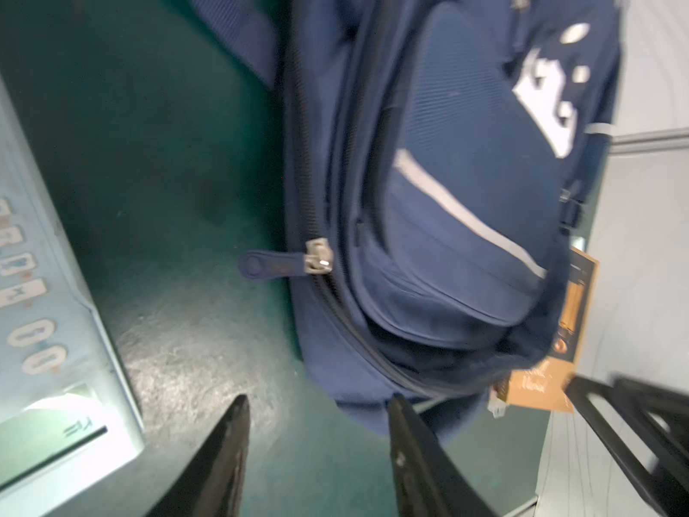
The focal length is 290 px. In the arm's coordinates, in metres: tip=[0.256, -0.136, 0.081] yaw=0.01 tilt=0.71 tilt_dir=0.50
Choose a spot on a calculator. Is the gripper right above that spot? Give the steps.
Calculator: at (25, 422)
Where the gripper would land: (233, 333)
Gap right in the picture ≈ -0.080 m
Gap up in the picture ≈ -0.005 m
Picture right, in the arm's axes = (cos(yaw), sin(yaw)) = (cos(0.01), sin(0.01)) = (1.000, 0.010)
Picture up, in the arm's axes = (-sin(yaw), cos(yaw)) = (-0.010, 1.000)
Move = gap right · picture right + gap up · picture up = -0.080 · (1.000, 0.010) + (-0.005) · (-0.010, 1.000) = (-0.080, -0.006) m
Target = tip + move = (0.256, -0.136) + (-0.080, -0.006) = (0.176, -0.142) m
Length of the move = √((-0.080)² + (-0.006)²) = 0.080 m
Lined up (within 0.02 m)? 0.080 ≥ 0.02, so no
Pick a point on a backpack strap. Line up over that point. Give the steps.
Backpack strap: at (240, 26)
Where the gripper would land: (233, 333)
Gap right in the picture ≈ 0.008 m
Gap up in the picture ≈ 0.143 m
Picture right, in the arm's axes = (cos(yaw), sin(yaw)) = (cos(0.01), sin(0.01)) = (1.000, 0.010)
Picture up, in the arm's axes = (-sin(yaw), cos(yaw)) = (-0.010, 1.000)
Move = gap right · picture right + gap up · picture up = 0.008 · (1.000, 0.010) + 0.143 · (-0.010, 1.000) = (0.007, 0.143) m
Target = tip + move = (0.256, -0.136) + (0.007, 0.143) = (0.263, 0.007) m
Length of the move = √(0.007² + 0.143²) = 0.143 m
Lined up to begin with (within 0.02 m)? 0.143 ≥ 0.02, so no
